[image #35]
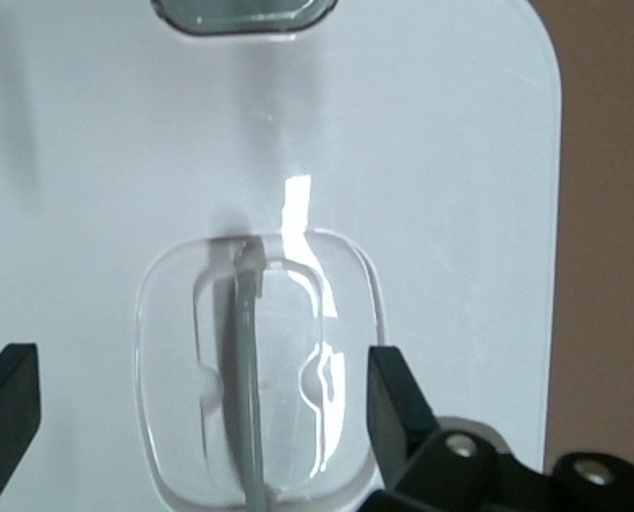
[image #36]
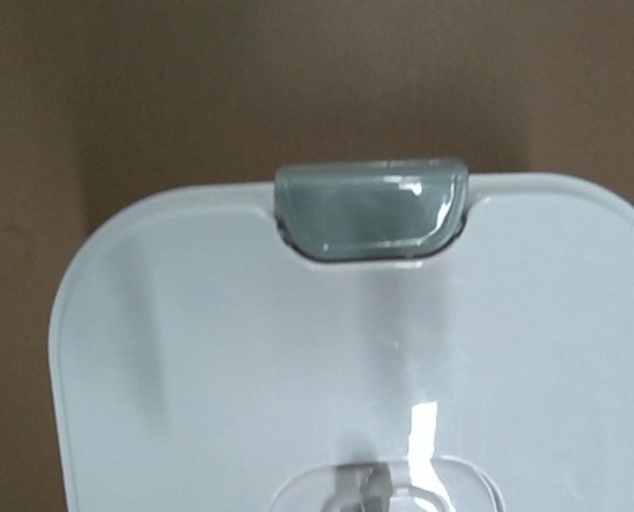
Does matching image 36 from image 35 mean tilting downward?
no
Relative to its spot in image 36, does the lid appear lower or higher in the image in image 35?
higher
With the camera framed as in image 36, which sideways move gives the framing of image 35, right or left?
right
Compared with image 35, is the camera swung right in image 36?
no
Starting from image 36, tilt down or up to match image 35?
down
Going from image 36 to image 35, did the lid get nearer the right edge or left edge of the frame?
left edge
